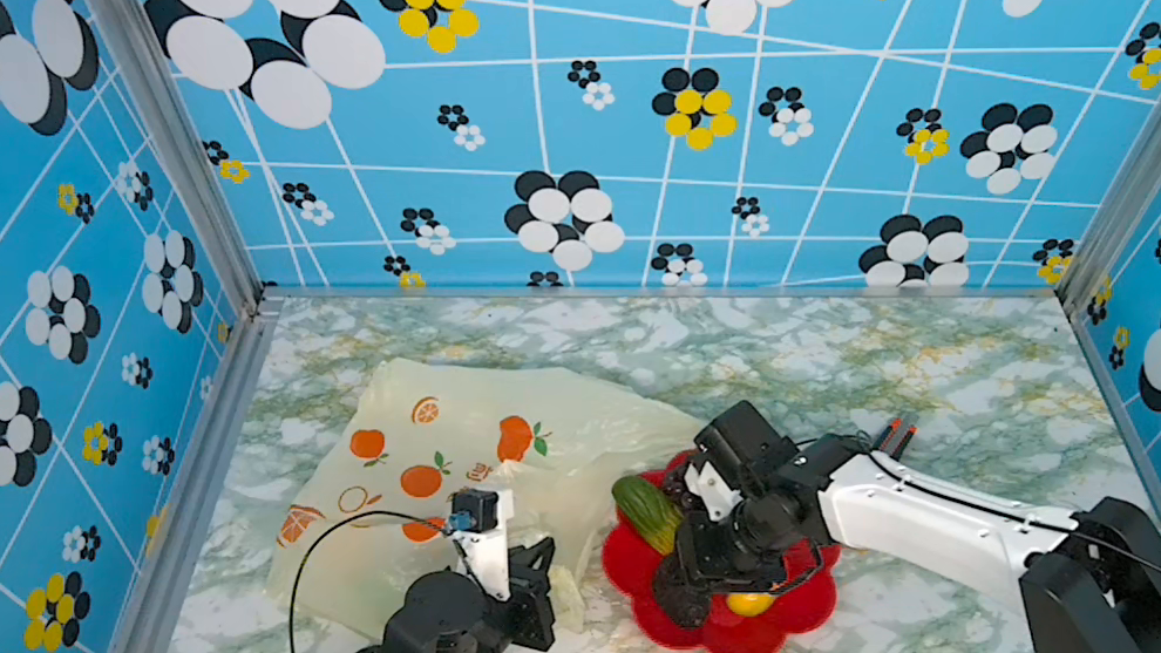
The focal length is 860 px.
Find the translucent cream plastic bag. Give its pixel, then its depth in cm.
(380, 450), 99.7 cm
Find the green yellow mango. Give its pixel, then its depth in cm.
(644, 507), 92.4 cm
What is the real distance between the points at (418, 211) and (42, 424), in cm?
51.6
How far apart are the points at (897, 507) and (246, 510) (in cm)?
75.4
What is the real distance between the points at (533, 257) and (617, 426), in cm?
36.7
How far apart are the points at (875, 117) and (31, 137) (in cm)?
91.4
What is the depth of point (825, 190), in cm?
114.6
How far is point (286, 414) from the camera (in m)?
1.10
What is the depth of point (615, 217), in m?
1.19
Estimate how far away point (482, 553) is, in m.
0.72
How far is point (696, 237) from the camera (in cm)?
120.8
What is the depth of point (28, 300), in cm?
81.8
